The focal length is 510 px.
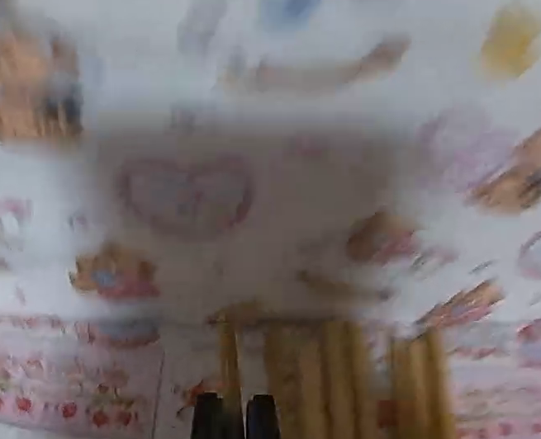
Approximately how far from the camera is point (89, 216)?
0.441 feet

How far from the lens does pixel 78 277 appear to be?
155mm

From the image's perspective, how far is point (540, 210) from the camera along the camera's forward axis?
5.69 inches

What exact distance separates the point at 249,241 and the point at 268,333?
4.8cm

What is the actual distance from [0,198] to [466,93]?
12.2 cm

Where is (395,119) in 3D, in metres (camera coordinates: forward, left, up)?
(0.116, -0.030, 0.024)

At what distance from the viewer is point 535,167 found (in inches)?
5.11

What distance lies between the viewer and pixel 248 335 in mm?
180

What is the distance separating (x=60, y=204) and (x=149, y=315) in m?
0.060

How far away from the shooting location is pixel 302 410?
16.2 centimetres

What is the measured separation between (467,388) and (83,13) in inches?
6.93

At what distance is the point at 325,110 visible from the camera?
11.4cm

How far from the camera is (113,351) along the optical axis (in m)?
0.169

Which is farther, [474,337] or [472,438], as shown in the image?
[474,337]

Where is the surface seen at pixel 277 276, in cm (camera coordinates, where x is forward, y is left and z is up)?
(16.2, -0.2, -1.8)

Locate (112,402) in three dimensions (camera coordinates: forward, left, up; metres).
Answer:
(0.157, 0.053, -0.061)

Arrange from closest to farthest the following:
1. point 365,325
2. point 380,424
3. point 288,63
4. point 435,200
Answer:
point 288,63 → point 435,200 → point 380,424 → point 365,325

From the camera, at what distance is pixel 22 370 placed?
15.8 centimetres

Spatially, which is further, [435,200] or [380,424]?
[380,424]

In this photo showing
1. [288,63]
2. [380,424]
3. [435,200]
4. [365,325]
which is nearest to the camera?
[288,63]

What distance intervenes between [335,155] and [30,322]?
4.98 inches

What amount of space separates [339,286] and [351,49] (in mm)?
89

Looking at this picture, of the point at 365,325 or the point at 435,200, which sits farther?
the point at 365,325
